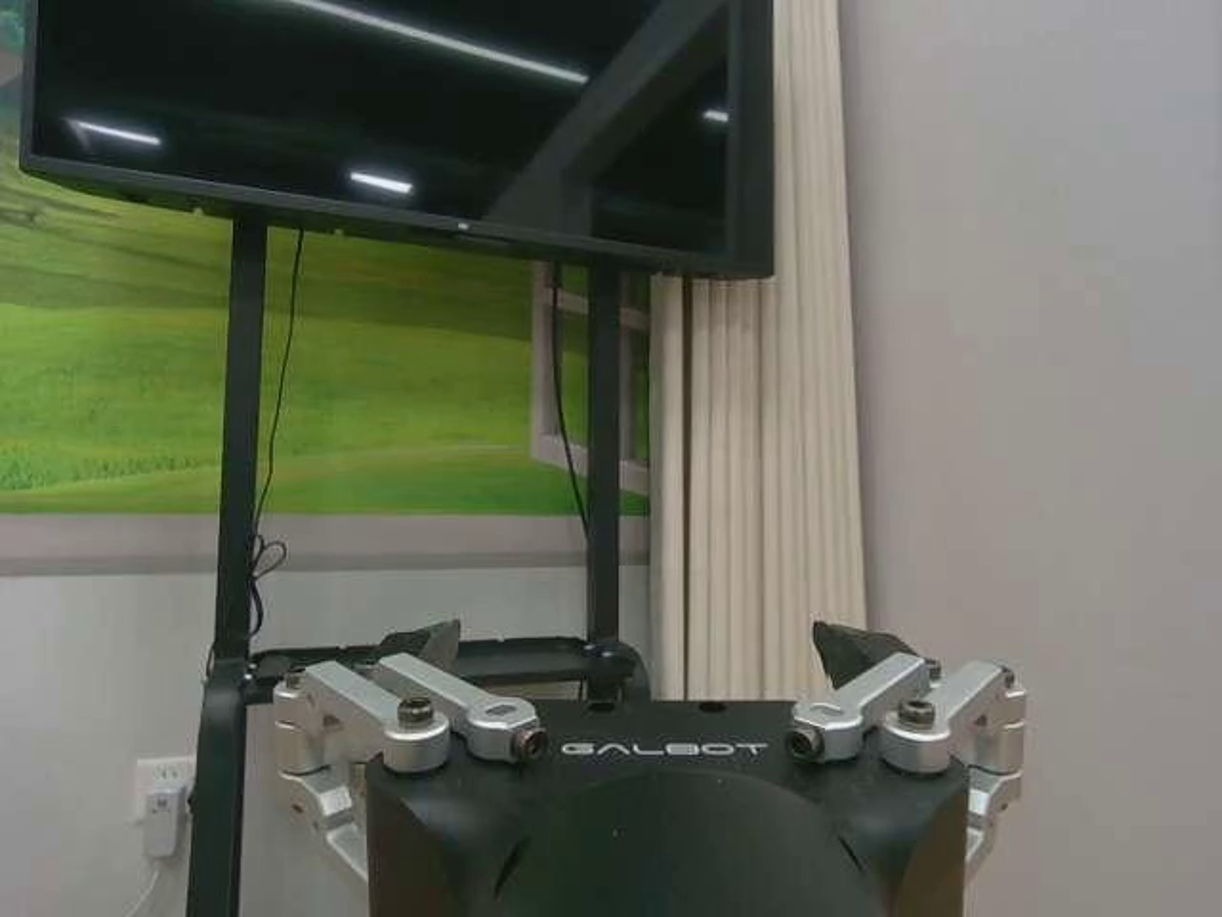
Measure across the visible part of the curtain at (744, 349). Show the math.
Physical span: about 35.1 cm
Edges: (652, 349), (854, 349)
Span in pixels = 854 - 652 = 202 px
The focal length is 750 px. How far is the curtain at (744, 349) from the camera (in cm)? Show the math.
Distance = focal length * physical span / span in pixels = 750 * 35.1 / 202 = 130.3 cm
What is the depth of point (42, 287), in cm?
102.3
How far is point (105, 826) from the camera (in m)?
1.012
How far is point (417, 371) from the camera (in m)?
1.179
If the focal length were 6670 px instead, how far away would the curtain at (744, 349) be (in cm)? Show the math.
Distance = focal length * physical span / span in pixels = 6670 * 35.1 / 202 = 1159.0 cm
